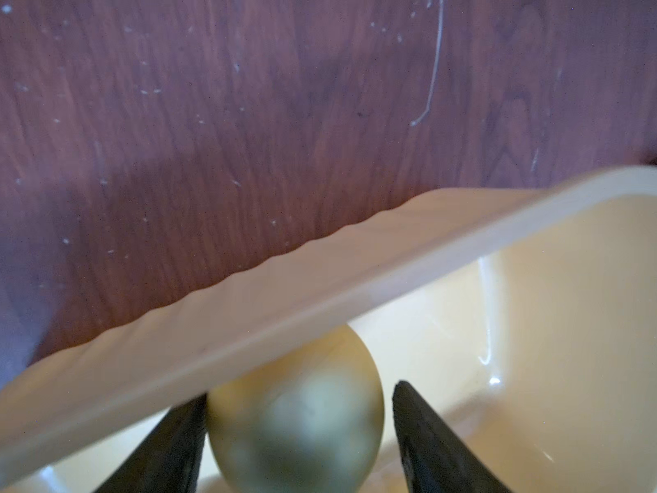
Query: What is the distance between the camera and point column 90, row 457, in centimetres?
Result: Maybe 10.7 cm.
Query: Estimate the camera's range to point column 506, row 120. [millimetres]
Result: Close to 134 mm.
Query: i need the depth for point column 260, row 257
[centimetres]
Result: 11.1 cm, roughly.
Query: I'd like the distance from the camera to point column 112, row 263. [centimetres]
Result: I'd estimate 9.3 cm.
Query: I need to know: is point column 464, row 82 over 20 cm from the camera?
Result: no
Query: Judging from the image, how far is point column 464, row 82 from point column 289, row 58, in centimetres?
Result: About 7.5 cm apart.
